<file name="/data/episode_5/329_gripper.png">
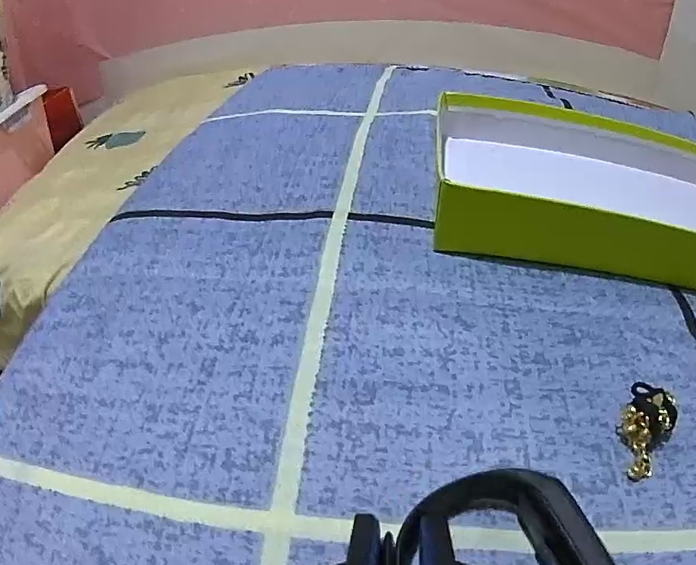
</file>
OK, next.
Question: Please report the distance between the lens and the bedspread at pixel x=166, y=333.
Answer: 0.182 m.

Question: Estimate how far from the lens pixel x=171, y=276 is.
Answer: 0.210 m.

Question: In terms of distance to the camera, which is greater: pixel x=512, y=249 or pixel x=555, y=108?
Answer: Pixel x=555, y=108.

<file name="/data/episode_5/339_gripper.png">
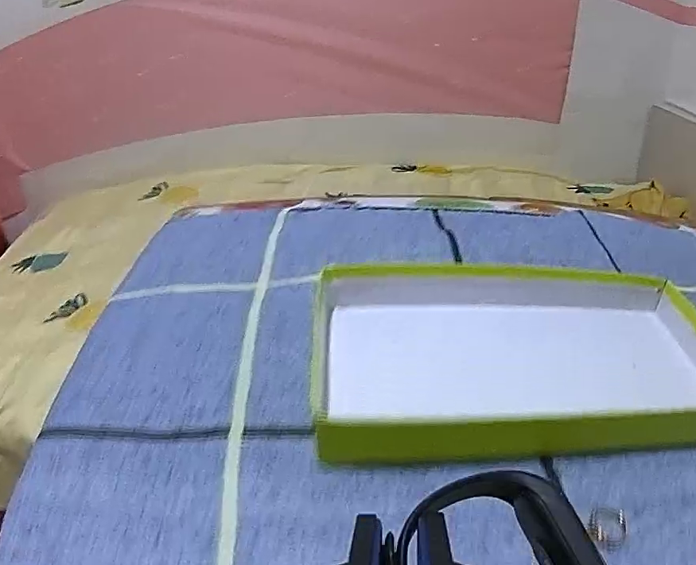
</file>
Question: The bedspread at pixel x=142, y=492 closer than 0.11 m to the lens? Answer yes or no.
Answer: No.

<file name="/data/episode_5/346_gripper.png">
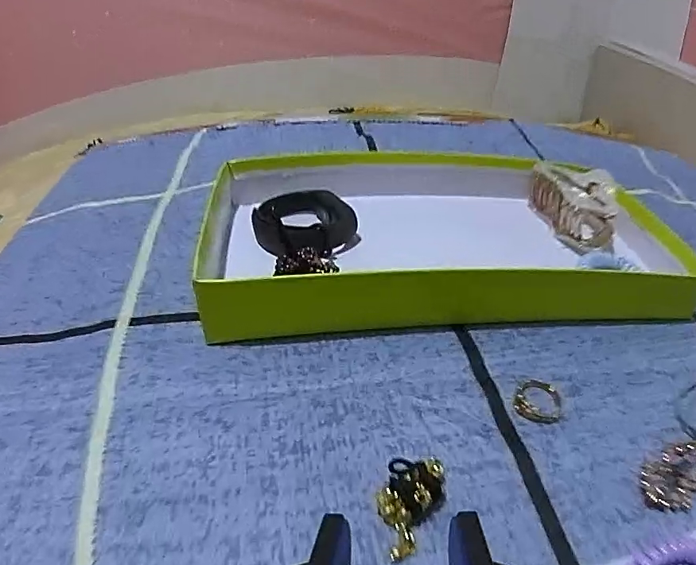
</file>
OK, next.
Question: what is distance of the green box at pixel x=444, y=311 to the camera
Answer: 0.219 m.

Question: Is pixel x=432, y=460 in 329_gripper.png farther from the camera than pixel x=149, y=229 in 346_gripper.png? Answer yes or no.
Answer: No.

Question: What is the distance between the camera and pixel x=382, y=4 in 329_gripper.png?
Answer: 1.245 m.

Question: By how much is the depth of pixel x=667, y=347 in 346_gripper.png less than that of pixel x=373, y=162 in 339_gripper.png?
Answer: 1.233 m.

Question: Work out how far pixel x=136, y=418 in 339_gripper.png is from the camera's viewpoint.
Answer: 0.262 m.

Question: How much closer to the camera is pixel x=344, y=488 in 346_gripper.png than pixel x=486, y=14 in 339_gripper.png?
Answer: 1.067 m.

